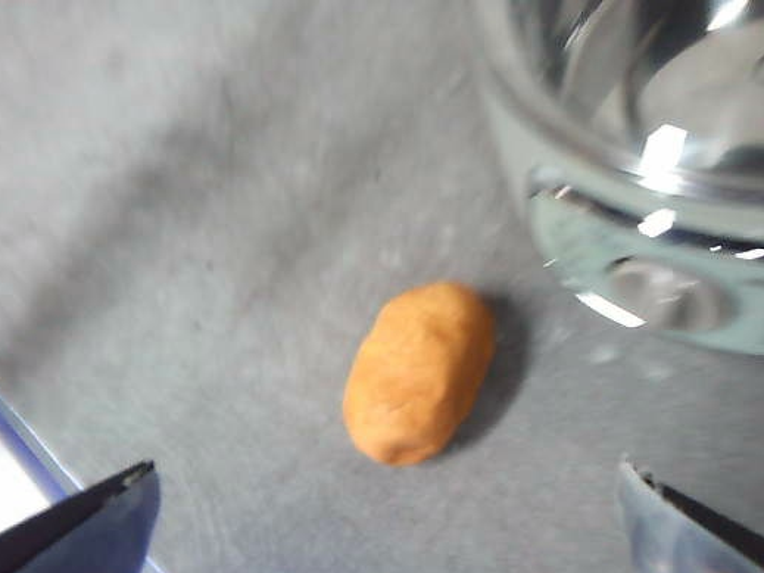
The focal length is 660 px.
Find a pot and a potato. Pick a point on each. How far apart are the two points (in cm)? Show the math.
Pot: at (685, 296), depth ≈ 21.4 cm
Potato: at (420, 370), depth ≈ 28.8 cm
Offset in the image plane ≈ 8.7 cm
Depth offset = 28.8 − 21.4 = 7.4 cm
Distance = √(offset in the image plane² + depth offset²) = √(8.7² + 7.4²) = 11.4 cm
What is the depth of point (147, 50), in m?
0.528
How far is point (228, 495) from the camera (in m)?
0.362
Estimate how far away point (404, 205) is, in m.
0.387
